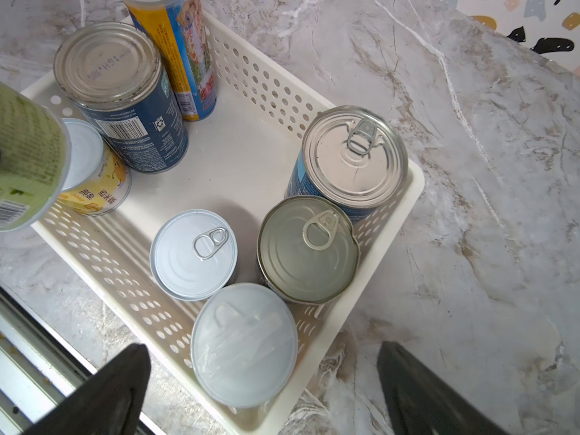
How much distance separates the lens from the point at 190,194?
0.28 metres

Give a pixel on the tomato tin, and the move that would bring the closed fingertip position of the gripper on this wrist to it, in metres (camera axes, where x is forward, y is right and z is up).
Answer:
[308,248], offset (0.083, 0.021, 0.030)

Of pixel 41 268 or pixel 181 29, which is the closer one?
pixel 181 29

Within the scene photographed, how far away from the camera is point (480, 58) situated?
0.42m

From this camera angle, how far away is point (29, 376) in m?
0.21

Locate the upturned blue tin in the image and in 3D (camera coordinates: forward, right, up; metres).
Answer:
(106,63), at (0.189, -0.154, 0.120)

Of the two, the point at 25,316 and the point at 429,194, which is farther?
the point at 429,194

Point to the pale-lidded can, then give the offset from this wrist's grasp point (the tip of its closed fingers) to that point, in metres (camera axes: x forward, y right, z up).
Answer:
(243, 344), offset (0.072, -0.023, -0.032)

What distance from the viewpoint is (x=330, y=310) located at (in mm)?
194

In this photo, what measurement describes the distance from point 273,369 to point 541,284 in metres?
0.35

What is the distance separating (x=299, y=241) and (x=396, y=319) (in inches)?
6.84

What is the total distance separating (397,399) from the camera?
0.09m

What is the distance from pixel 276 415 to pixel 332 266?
10.0 cm

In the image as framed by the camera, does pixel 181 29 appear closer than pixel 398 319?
Yes

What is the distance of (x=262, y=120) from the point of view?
0.32 meters

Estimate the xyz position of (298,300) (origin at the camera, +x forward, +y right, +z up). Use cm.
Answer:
(16.7, 0.5, -5.2)

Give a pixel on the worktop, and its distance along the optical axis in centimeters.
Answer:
[487,188], 35.2 centimeters

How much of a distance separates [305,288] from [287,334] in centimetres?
3.3

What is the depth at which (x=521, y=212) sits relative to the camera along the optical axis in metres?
0.35

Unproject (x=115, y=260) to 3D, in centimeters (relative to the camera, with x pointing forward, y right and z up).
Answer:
(23.2, -17.8, -4.1)

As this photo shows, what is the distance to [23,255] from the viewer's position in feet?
0.77
